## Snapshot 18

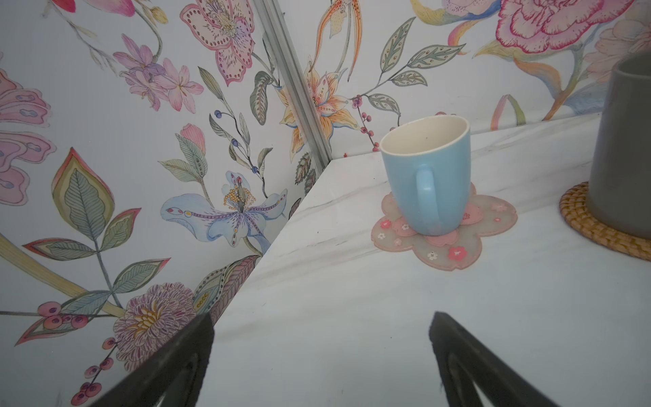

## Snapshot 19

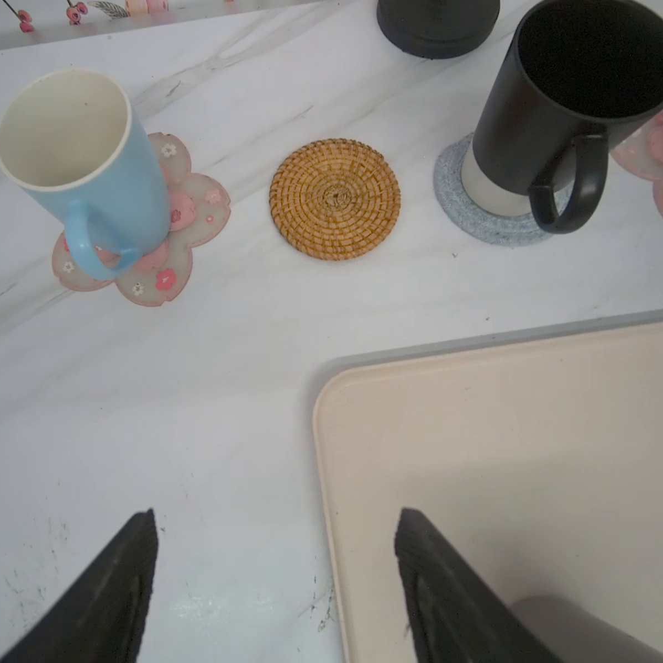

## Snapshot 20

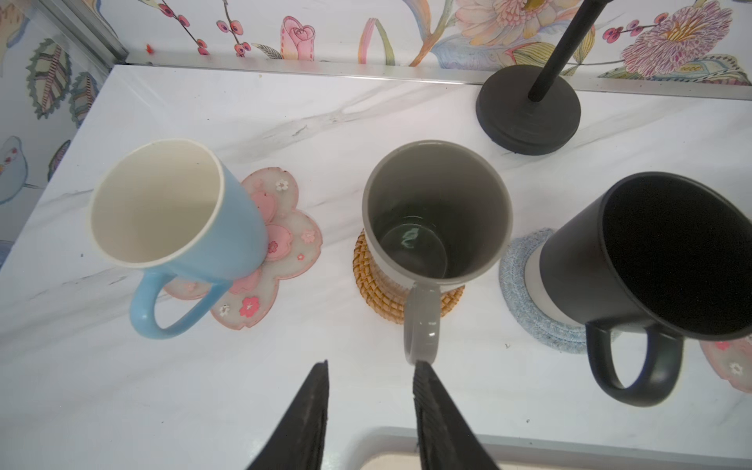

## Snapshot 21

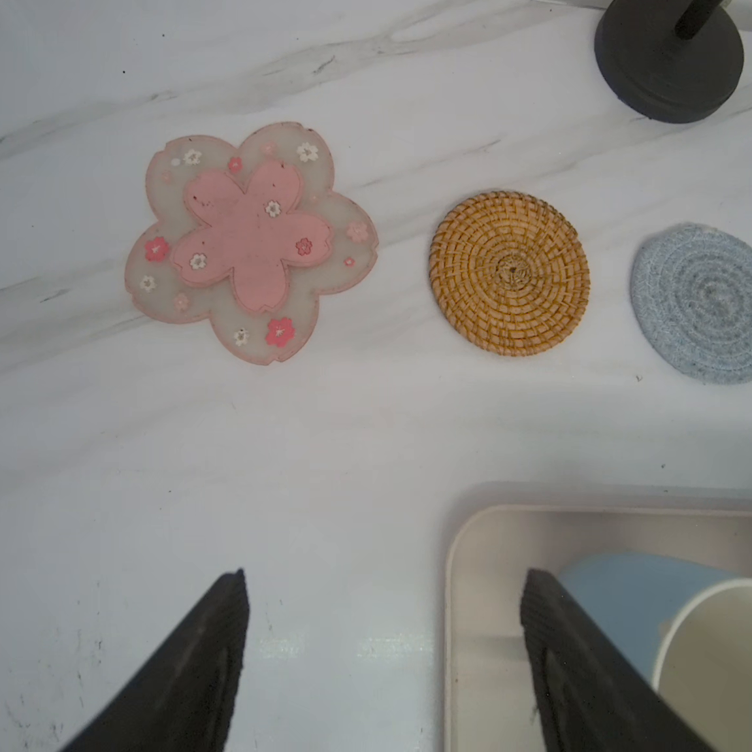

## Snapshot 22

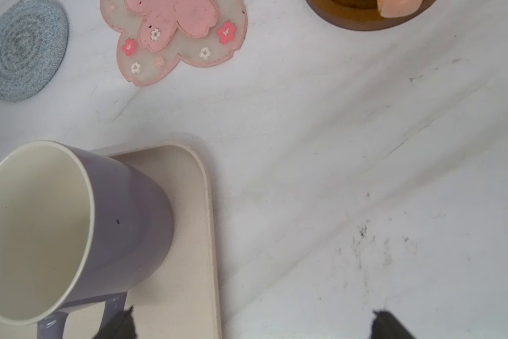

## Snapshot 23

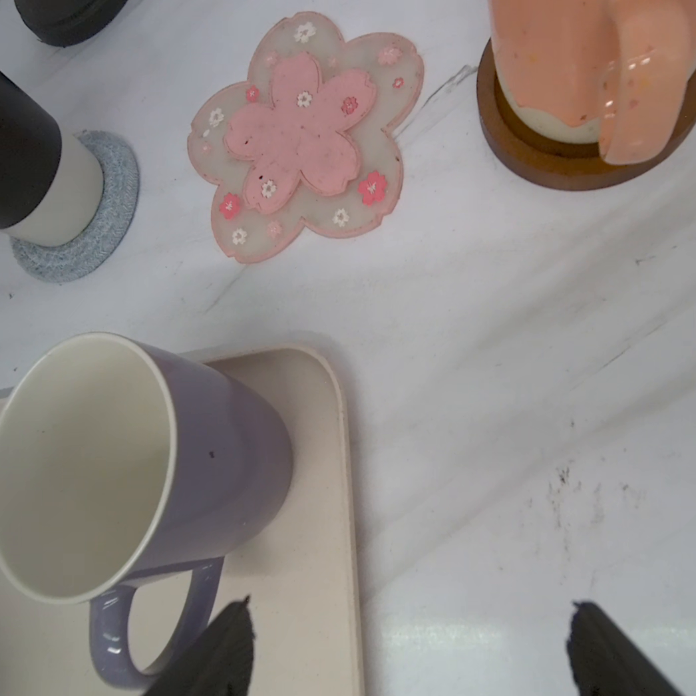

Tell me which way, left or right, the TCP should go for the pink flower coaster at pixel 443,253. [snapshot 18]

right

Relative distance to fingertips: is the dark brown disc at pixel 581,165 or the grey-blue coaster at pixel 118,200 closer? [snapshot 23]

dark brown disc

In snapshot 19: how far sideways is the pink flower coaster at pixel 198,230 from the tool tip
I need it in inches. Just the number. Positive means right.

-2.5

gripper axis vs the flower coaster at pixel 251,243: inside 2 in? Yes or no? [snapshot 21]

no

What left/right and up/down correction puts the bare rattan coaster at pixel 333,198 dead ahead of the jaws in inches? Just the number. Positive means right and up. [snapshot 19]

(2.0, 1.4)

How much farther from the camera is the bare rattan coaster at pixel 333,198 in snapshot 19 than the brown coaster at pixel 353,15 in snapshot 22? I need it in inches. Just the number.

3.3

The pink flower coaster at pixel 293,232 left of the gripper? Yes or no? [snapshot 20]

yes

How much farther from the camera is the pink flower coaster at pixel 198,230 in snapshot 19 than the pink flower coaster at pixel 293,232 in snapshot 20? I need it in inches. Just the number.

1.9

